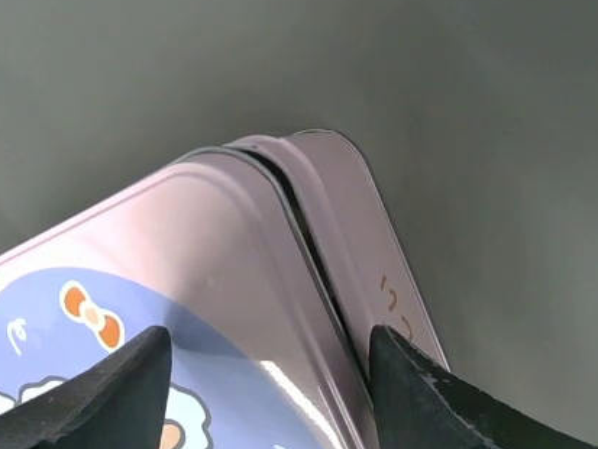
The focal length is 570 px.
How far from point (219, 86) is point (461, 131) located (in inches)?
3.54

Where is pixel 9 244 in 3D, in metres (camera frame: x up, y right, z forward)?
(-0.010, -0.146, 0.280)

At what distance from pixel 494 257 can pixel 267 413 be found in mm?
90

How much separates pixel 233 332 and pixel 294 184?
4.2 cm

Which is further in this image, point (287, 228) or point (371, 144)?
point (371, 144)

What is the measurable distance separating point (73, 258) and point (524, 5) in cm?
15.3

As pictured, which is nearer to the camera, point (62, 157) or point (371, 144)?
point (371, 144)

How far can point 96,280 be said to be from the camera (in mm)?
166

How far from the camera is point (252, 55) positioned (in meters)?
0.207

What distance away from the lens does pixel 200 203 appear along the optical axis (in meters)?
0.145

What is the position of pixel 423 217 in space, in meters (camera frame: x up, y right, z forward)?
(0.002, 0.042, 0.194)

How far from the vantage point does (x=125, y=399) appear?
0.100 m

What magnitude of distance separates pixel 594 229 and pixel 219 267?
114 mm

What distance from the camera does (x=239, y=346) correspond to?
0.488 ft

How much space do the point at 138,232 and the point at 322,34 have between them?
0.093 m

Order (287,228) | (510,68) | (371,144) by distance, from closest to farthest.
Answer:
1. (287,228)
2. (510,68)
3. (371,144)

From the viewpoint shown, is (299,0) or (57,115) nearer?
(299,0)

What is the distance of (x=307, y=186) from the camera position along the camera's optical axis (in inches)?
6.08

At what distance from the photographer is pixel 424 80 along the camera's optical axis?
0.607 ft

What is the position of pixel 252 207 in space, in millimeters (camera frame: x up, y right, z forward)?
(4, -12, 143)

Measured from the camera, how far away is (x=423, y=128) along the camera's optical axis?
0.617ft

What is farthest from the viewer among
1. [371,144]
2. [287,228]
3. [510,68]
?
[371,144]

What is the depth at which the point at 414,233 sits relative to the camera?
196 millimetres
